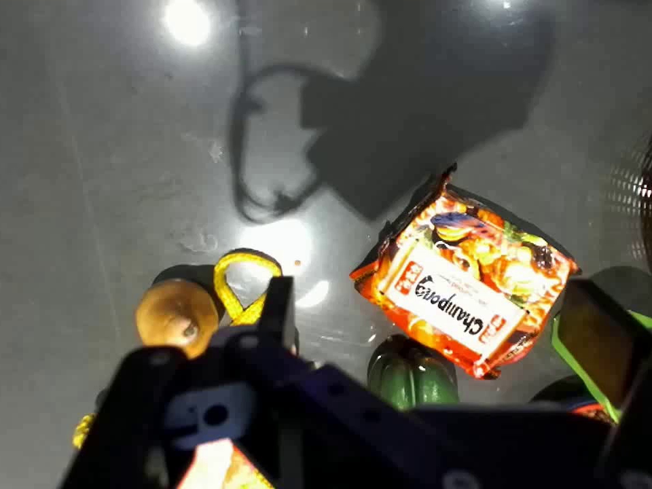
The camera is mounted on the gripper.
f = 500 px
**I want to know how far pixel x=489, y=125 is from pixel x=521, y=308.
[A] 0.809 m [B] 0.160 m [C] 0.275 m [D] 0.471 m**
B

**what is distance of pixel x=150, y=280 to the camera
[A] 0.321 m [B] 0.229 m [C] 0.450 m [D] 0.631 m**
C

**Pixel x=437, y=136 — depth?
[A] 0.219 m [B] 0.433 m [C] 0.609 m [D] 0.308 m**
B

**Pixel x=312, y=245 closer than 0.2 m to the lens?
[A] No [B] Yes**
A

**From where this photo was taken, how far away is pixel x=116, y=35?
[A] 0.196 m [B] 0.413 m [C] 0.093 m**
B

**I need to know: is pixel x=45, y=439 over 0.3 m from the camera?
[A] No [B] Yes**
B

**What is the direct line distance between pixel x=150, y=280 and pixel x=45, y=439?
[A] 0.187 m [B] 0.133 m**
A

